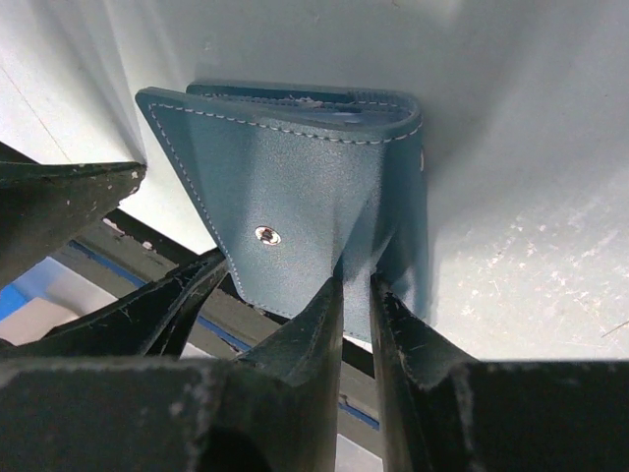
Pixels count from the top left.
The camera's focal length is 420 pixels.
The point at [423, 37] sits 8.8 centimeters from the camera.
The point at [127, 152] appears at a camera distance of 19.0 centimeters.
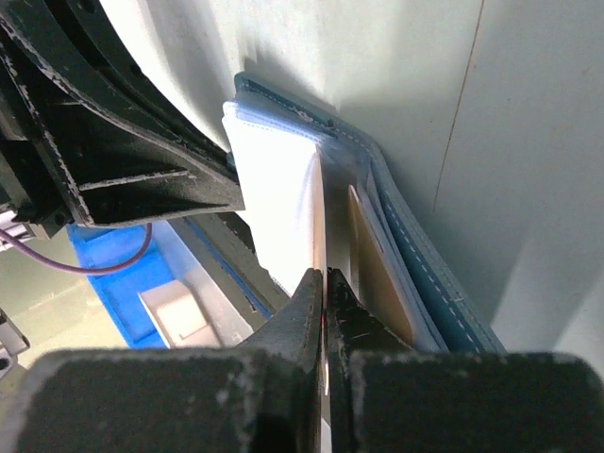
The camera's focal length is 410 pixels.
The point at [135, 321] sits 69.5 centimeters from the camera.
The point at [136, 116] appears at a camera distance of 18.1 centimeters.
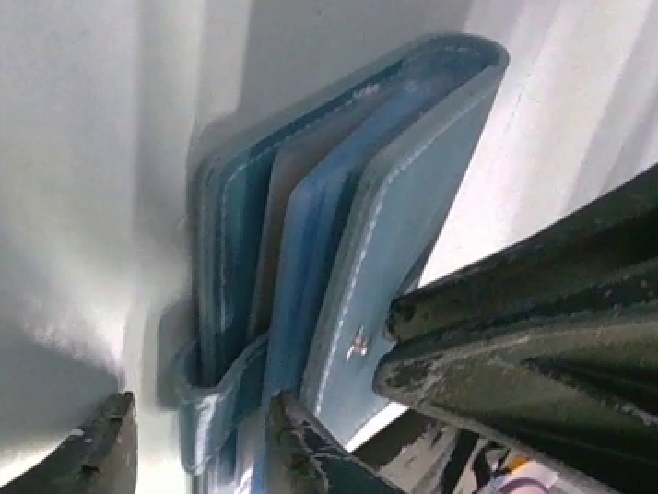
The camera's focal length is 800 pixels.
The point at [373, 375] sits 19.4 centimeters from the camera.
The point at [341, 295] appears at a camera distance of 14.6 centimeters.
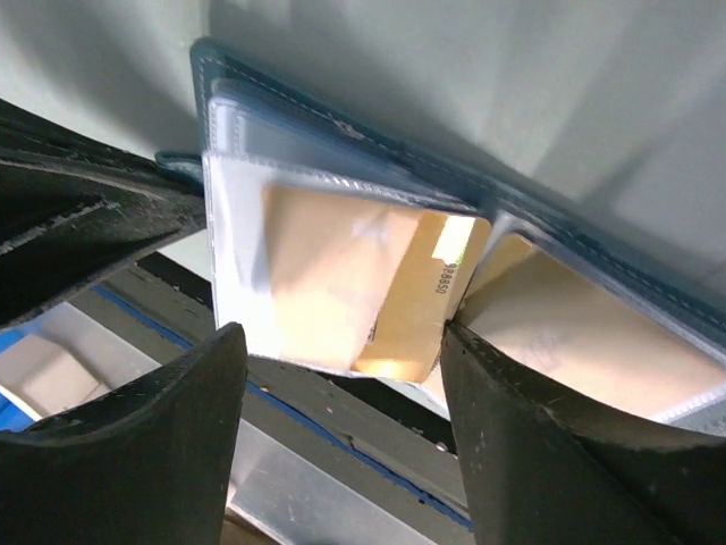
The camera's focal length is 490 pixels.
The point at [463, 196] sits 11.3 centimeters from the camera.
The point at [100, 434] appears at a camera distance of 6.5 centimeters.
